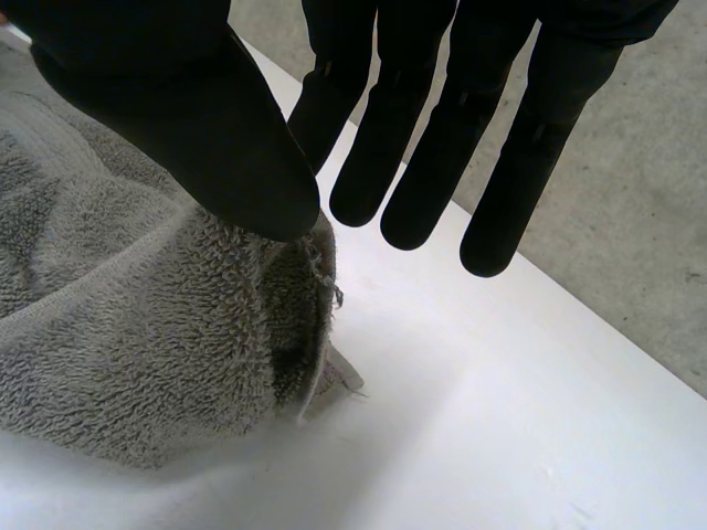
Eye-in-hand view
How far from the camera would you say pixel <671, 218> is?
A: 87.9 cm
B: 51.5 cm
Answer: B
Is pixel <698, 241> less than 110 cm from the camera?
A: No
B: Yes
Answer: B
Give the range difference of pixel <704, 139> relative to pixel <563, 409>.
A: 13.6 cm
B: 19.5 cm
Answer: A
Camera-wise, pixel <689, 426> or pixel <628, 83>, which is closer?
A: pixel <628, 83>
B: pixel <689, 426>
Answer: B
I'm wondering how far pixel <689, 426> is from pixel <628, 83>.
A: 38.9 cm
B: 153.0 cm
C: 77.2 cm
Answer: A
How far is pixel <700, 244> from me, looking through this camera?
A: 50.4 cm
B: 11.1 cm
C: 23.6 cm
D: 107.6 cm
Answer: A
